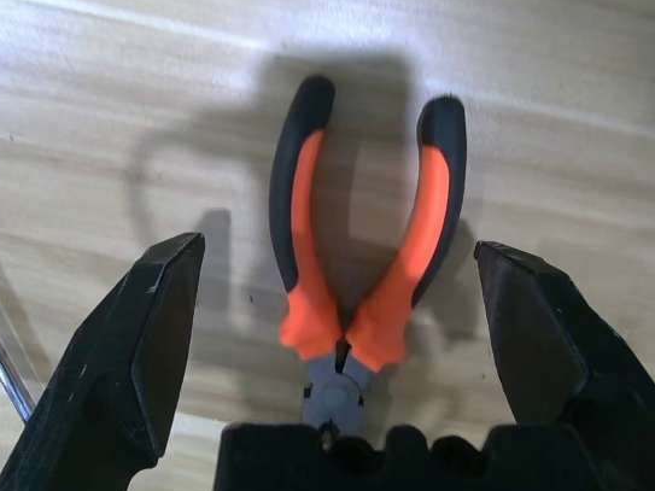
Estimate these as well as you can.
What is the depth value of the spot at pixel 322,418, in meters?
0.154 m
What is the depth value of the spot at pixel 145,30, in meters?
0.139 m
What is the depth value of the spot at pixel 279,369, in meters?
0.163 m
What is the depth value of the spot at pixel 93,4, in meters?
0.137 m
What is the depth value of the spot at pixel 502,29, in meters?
0.137 m
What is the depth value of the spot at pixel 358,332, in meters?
0.147 m
